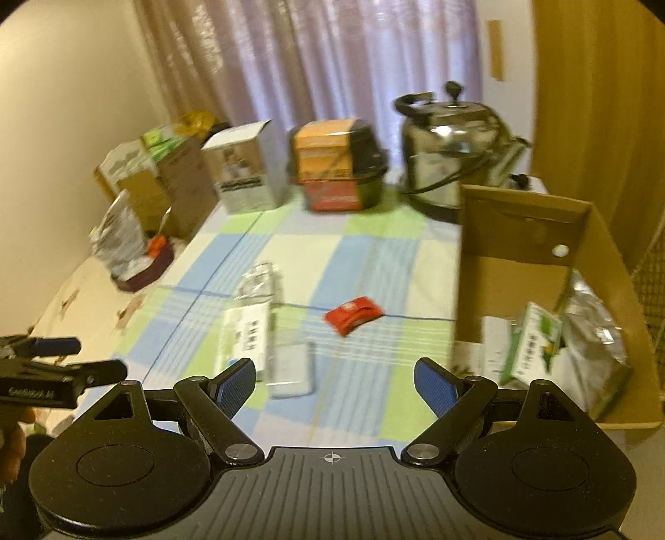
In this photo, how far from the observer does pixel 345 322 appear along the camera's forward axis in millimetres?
423

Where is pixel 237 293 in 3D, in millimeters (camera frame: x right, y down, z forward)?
(-166, 10, 523)

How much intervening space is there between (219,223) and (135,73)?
1.70m

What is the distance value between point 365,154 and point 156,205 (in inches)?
41.77

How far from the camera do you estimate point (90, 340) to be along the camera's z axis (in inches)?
35.86

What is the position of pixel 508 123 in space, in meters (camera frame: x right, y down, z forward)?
(0.547, -0.512, 0.756)

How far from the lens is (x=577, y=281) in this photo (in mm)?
295

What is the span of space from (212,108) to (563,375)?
1997 mm

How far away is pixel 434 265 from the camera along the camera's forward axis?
19.05 inches

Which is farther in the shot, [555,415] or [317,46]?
[317,46]

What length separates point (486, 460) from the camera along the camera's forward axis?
0.165ft

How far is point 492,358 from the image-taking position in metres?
0.33

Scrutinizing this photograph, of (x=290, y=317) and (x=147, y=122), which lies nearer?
(x=290, y=317)

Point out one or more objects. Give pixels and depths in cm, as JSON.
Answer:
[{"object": "red packet", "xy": [353, 320], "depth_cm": 42.4}, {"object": "kettle", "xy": [453, 154], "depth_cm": 46.9}]

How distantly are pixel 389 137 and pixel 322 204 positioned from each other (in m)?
1.15

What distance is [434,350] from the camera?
37.9 cm

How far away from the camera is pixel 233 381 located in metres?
0.10

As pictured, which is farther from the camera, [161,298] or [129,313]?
[129,313]
